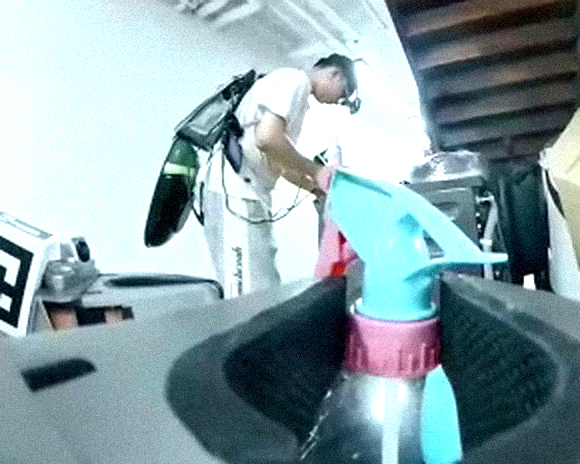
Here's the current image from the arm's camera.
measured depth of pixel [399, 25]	5.0 feet
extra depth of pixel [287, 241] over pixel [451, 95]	3.2 feet
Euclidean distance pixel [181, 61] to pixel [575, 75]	9.2 feet
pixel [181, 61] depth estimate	6.3 feet
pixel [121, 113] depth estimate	5.5 feet
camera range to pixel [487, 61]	5.0 feet
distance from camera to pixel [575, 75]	4.1 feet
